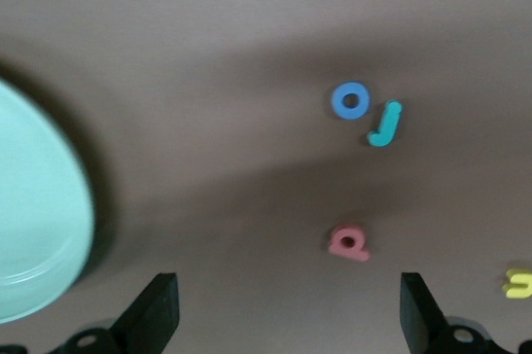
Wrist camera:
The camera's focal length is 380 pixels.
Q: How far is the green plate at (46, 201) laterally from where the fingertips are (m)? Reply in plain English.
A: The side offset from the fingertips to the green plate at (46, 201) works out to 0.18 metres left.
Q: Robot, how far forward along the approach axis is the green plate at (46, 201) from your fingertips (m)? Reply in plain English.
A: The forward offset of the green plate at (46, 201) from the gripper's fingertips along the approach axis is 0.10 metres.
Q: wrist camera: gripper needs up or down to point at the green plate at (46, 201)? Reply in plain English.
A: Pointing the TCP at the green plate at (46, 201) means moving it in the image up.
